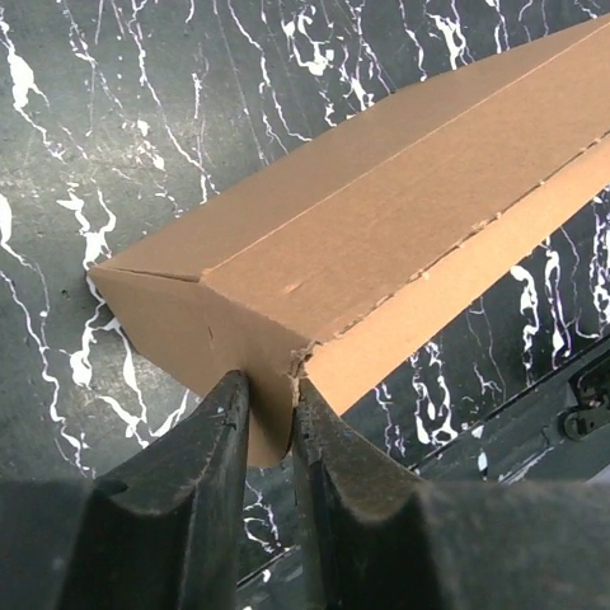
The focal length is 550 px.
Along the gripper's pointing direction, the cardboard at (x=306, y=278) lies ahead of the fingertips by 1.8 centimeters.
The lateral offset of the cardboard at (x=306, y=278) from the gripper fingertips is 1.1 centimeters to the right.
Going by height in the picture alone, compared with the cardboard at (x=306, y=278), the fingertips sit lower.
